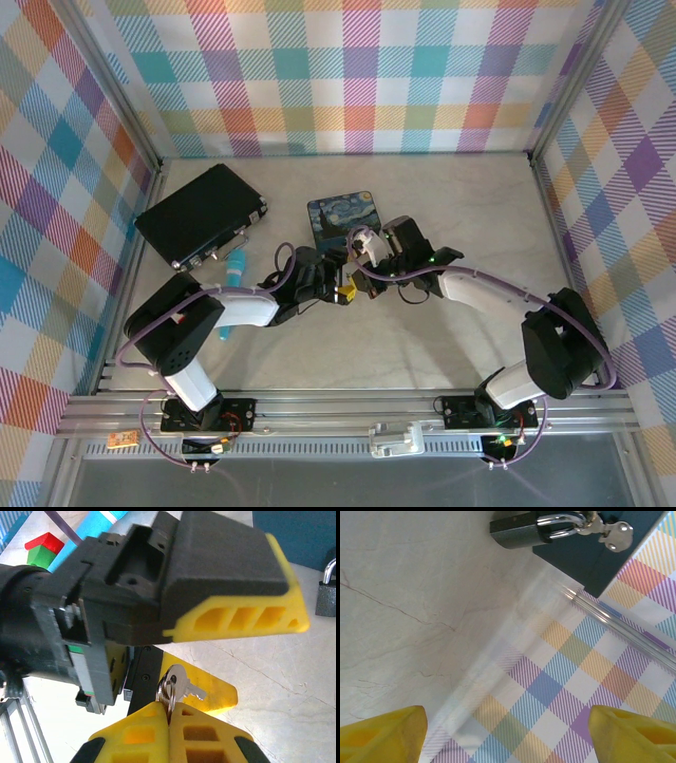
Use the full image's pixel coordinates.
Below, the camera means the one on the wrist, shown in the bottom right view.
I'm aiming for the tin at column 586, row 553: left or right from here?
Right.

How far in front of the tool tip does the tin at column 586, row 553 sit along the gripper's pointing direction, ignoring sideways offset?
Approx. 8.0 cm.

